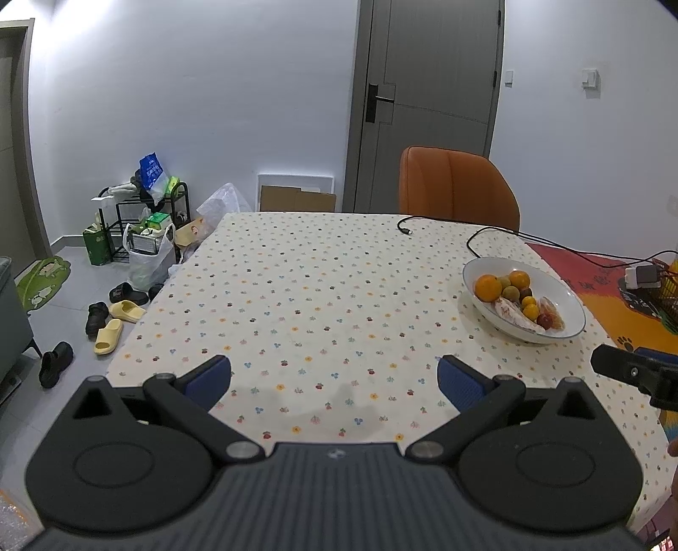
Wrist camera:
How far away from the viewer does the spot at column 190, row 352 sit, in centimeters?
About 30.7 cm
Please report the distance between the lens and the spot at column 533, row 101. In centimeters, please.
About 115.6 cm
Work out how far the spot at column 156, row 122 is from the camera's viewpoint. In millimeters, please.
About 1526 mm
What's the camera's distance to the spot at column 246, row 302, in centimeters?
About 39.2 cm
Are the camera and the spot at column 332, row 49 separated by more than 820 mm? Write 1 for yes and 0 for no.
1
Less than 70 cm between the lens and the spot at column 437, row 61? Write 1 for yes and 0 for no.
0
